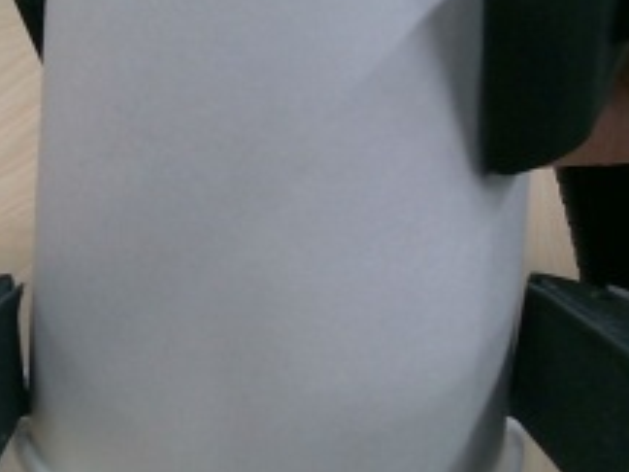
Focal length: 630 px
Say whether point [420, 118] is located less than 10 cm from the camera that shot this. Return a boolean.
True
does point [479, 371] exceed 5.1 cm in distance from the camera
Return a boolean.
True
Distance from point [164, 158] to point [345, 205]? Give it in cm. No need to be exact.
2 cm
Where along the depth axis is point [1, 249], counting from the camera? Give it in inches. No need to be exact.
10 in
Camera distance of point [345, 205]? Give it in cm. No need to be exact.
7 cm
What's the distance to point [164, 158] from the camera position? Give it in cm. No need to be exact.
6 cm
